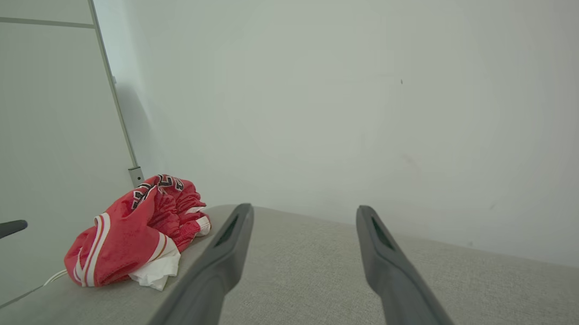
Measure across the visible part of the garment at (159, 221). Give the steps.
True span ≈ 22.7 cm
Edge pixels: (96, 286), (194, 186)
Span in the image = √((194 − 96)² + (286 − 186)²) = 140 px
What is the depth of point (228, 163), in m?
0.901
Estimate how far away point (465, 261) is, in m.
0.321
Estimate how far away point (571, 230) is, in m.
0.442
